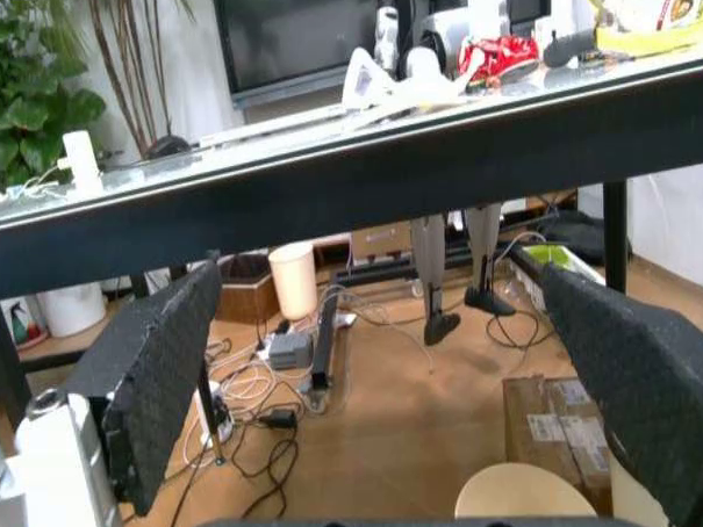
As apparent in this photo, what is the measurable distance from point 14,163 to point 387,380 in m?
2.264

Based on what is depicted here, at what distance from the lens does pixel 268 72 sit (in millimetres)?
2316

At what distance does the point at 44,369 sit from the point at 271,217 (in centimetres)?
249.4

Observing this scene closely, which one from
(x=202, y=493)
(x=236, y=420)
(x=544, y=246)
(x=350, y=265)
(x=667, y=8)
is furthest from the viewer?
(x=350, y=265)

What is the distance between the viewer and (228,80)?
232.1 cm

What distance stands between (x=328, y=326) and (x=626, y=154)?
1378 millimetres

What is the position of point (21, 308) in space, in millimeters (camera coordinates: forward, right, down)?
(2305, -2098, 213)

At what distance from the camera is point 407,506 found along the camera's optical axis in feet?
3.285

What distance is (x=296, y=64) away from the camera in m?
2.296

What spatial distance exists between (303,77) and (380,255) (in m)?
0.950

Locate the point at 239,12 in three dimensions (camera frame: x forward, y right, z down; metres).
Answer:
(2.235, -0.671, -1.131)

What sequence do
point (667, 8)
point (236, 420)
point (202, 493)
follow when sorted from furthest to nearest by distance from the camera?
point (236, 420) → point (202, 493) → point (667, 8)

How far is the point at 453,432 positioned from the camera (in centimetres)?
118.3

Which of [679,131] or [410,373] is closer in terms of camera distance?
[679,131]

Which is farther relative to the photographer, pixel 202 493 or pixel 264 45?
pixel 264 45

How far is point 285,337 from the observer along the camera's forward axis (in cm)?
169.3

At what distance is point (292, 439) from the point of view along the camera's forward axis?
4.175 feet

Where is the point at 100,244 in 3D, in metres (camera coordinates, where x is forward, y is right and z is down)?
(0.259, -0.178, -0.010)

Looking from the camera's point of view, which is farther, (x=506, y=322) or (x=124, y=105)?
(x=124, y=105)

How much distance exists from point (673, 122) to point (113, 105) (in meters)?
3.008

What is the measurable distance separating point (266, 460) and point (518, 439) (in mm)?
774

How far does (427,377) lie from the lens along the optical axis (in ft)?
4.643

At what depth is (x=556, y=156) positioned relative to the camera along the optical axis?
0.738 feet
